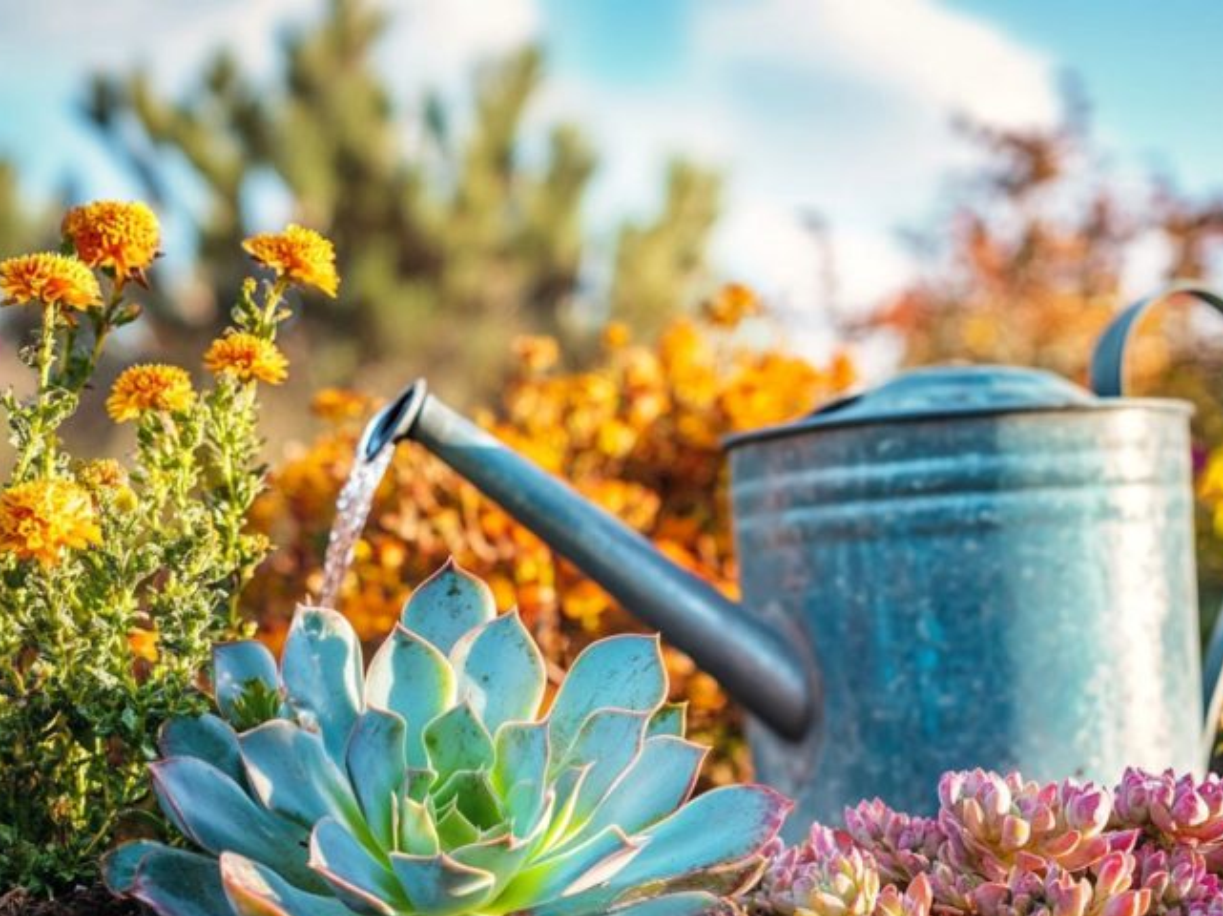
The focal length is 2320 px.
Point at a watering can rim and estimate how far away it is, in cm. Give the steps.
Location: (966, 399)
Edges: (722, 441), (1187, 403)
Size in pixels = √((1187 − 722)² + (441 − 403)²) = 467 px
True size ≈ 17.9 cm
Depth = focal length × true size / size in pixels = 2320 × 17.9 / 467 = 88.9 cm
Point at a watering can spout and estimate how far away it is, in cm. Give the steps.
Location: (617, 560)
Edges: (395, 399), (811, 705)
Size in pixels = √((811 − 395)² + (705 − 399)²) = 516 px
True size ≈ 19.4 cm
Depth = focal length × true size / size in pixels = 2320 × 19.4 / 516 = 87.2 cm
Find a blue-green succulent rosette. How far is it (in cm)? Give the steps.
Location: (449, 798)
Edges: (157, 781), (781, 821)
Size in pixels = √((781 − 157)² + (821 − 781)²) = 625 px
True size ≈ 18.4 cm
Depth = focal length × true size / size in pixels = 2320 × 18.4 / 625 = 68.3 cm
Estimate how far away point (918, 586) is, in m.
0.875
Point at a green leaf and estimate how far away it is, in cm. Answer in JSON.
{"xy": [306, 911], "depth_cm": 66.2}
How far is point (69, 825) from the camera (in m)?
0.714
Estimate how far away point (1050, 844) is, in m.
0.689
